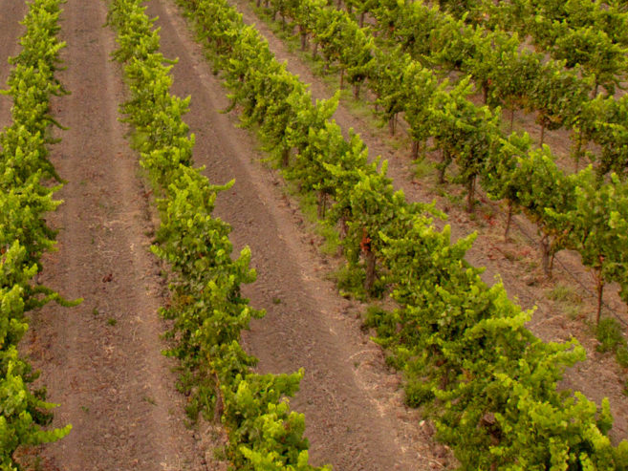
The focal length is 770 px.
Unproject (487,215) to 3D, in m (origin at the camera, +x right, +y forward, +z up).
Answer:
(3.53, 18.96, 0.56)

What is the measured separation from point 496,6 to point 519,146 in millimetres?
17175

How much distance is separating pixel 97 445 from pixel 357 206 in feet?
20.9

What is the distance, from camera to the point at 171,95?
67.8ft

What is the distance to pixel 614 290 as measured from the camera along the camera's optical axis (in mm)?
16910

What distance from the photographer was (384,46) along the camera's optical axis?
27.0 metres

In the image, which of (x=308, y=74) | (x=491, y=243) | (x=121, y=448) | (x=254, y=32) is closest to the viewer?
(x=121, y=448)

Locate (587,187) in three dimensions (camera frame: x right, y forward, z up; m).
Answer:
(4.42, 15.23, 0.95)

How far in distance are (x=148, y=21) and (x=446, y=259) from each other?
49.4ft

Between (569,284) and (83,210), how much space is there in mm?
9688

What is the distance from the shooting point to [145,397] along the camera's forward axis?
1228cm

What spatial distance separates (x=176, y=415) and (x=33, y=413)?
99.0 inches

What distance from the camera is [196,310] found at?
39.3 ft

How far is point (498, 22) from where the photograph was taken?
29827 millimetres

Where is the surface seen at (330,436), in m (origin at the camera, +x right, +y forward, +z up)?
(0.08, 12.30, -2.86)

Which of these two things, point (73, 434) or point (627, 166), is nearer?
point (73, 434)

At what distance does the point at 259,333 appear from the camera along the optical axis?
14064mm

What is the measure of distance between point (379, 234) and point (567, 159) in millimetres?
9872

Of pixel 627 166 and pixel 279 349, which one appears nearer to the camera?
pixel 279 349

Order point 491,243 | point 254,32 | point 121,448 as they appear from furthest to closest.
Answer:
point 254,32 > point 491,243 > point 121,448

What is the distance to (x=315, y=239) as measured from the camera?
56.0ft

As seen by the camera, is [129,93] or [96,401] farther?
[129,93]

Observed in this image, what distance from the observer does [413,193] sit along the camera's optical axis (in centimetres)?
1933
